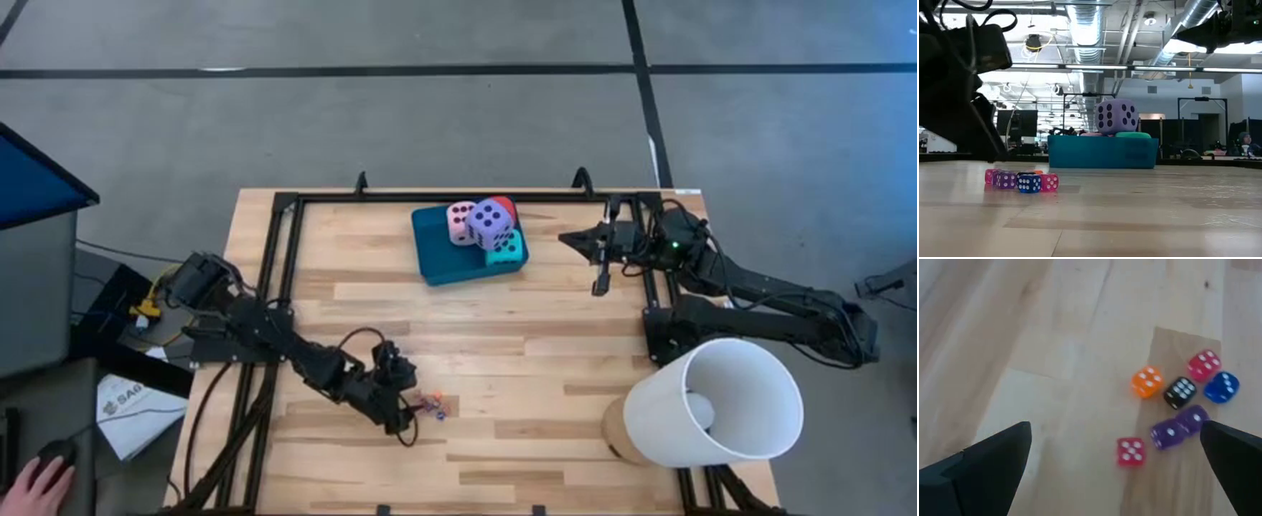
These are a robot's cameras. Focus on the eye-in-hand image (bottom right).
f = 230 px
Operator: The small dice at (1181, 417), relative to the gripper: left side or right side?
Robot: To reach the small dice at (1181, 417), the hand has to go right.
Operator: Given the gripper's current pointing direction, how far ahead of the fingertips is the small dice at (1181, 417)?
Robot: The gripper's remaining advance to be level with the small dice at (1181, 417) is 0.016 m.
